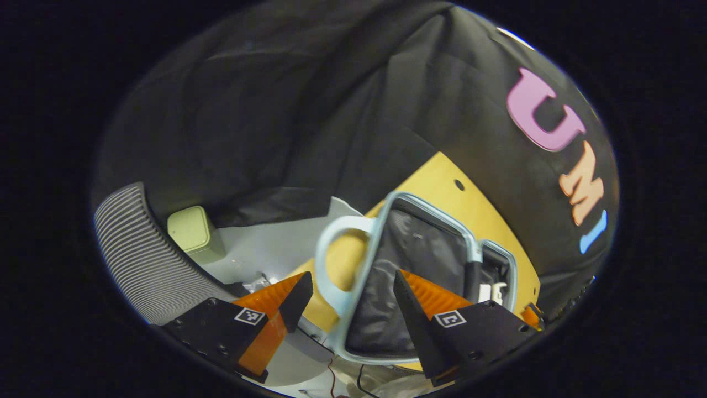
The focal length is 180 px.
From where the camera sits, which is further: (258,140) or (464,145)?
(464,145)

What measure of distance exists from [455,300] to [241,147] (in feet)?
1.937

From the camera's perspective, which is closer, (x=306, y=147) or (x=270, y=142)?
(x=270, y=142)

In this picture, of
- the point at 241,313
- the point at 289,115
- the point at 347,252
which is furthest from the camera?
the point at 289,115

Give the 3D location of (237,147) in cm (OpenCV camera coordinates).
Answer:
(-34.5, -18.5, 41.9)

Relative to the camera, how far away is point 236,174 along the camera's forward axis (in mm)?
514

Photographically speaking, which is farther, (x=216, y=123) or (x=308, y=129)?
(x=308, y=129)

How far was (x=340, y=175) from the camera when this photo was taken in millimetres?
953

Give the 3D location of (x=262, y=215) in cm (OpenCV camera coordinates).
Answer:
(-46.5, 7.9, 81.2)

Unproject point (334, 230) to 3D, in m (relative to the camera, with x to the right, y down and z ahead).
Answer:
(-0.025, 0.043, 0.235)

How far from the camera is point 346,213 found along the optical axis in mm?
1131

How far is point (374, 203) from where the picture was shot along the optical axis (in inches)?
40.37

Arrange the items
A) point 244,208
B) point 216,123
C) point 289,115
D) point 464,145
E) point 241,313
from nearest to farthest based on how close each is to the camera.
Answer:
point 241,313, point 216,123, point 289,115, point 464,145, point 244,208

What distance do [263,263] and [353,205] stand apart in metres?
0.680

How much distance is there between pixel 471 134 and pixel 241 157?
2.647 ft

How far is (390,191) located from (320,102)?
0.603 metres

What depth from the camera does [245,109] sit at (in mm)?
328

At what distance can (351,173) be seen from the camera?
37.07 inches

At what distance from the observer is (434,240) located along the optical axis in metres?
0.279

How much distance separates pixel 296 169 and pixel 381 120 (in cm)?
43.6

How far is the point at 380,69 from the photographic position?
18.06 inches

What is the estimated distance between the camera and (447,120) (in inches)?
21.03

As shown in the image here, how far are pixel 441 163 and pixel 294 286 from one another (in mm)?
634
